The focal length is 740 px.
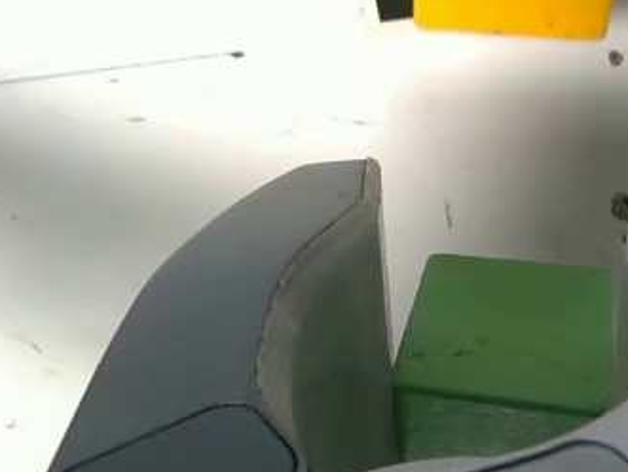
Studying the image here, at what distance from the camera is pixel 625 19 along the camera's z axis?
219 millimetres

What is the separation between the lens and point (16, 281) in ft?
1.182

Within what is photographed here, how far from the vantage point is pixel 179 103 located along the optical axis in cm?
27.9

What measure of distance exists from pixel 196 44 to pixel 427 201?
0.329ft

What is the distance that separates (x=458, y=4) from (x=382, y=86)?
10.8cm

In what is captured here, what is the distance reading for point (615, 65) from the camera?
22.8cm

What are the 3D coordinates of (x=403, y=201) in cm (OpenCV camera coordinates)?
(3.4, -1.3, 27.9)

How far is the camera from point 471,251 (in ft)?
0.929

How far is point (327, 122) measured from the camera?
10.52 inches

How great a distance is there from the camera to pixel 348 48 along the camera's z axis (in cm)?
24.9

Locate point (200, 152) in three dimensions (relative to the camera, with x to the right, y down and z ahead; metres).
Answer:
(-0.043, -0.032, 0.290)

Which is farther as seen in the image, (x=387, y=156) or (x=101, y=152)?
(x=101, y=152)

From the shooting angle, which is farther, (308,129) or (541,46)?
(308,129)

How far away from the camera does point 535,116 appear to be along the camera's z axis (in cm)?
24.5

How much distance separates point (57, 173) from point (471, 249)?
0.172m

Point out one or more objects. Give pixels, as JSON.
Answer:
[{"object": "small plastic cube", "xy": [507, 357]}]

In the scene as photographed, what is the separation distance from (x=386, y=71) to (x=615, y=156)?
8.4 centimetres

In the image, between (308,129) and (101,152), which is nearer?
(308,129)
